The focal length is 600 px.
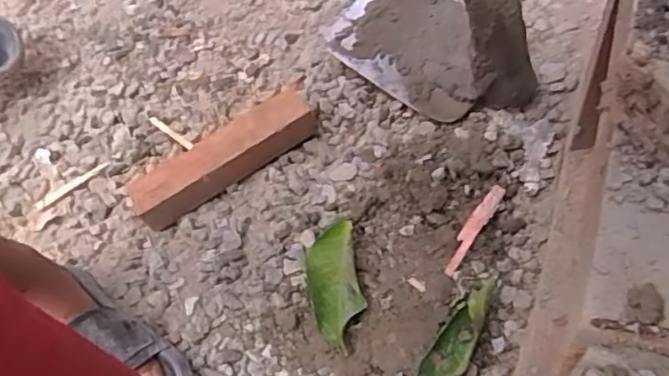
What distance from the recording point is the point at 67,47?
0.983 metres

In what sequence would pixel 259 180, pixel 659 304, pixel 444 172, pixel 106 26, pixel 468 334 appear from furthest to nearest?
pixel 106 26 > pixel 259 180 > pixel 444 172 > pixel 468 334 > pixel 659 304

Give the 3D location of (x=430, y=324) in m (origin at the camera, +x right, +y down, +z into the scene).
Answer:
(0.094, 0.134, 0.578)

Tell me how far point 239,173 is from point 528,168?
13.06 inches

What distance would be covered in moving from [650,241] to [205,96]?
714 millimetres

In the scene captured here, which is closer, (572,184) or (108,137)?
(572,184)

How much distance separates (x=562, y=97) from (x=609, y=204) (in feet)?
1.599

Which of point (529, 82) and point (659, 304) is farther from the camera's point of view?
point (529, 82)

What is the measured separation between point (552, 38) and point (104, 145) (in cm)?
61.2

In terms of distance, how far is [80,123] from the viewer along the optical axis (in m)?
0.908

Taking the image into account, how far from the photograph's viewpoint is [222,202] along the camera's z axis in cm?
73.3

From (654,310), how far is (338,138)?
55.8 centimetres

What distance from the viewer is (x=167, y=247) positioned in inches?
28.26

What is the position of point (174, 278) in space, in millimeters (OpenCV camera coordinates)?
(-173, 100, 687)

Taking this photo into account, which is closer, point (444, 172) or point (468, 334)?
point (468, 334)

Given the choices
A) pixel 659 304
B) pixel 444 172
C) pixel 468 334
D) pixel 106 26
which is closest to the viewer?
pixel 659 304

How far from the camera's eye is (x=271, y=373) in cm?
59.5

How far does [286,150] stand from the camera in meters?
0.751

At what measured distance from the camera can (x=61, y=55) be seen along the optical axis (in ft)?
3.228

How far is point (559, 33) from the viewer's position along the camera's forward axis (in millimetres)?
756

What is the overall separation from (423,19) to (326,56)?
13.6 centimetres

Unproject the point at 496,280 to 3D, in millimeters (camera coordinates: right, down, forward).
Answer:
(166, 95, 598)

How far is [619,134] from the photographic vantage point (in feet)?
0.900
